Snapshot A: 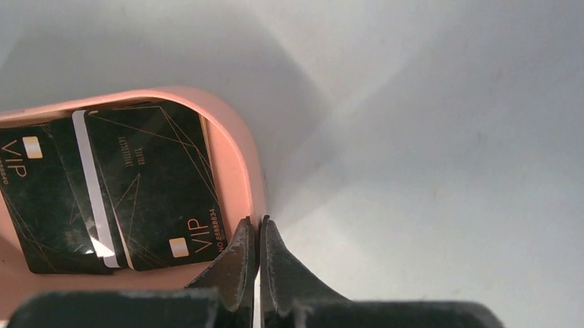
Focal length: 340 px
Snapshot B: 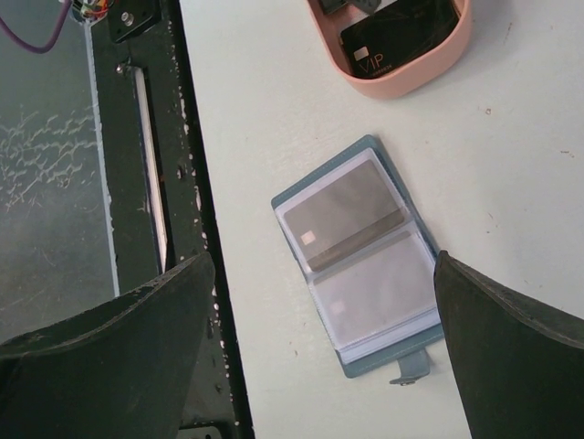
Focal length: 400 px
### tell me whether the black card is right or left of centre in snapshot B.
right

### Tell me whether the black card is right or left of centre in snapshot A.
left

